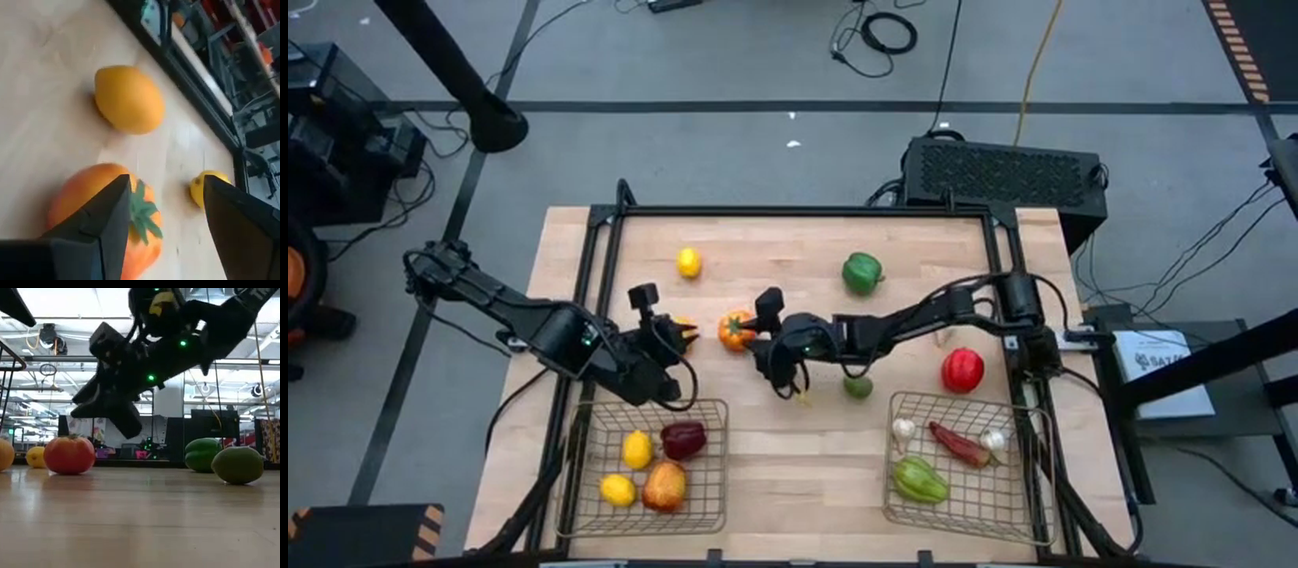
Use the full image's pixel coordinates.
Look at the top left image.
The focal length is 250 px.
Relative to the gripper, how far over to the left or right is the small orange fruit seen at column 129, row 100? Roughly 24 mm left for the small orange fruit seen at column 129, row 100.
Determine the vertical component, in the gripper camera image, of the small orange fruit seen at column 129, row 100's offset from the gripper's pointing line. Should be 10 mm up.
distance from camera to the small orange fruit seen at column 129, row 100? 229 mm from the camera.
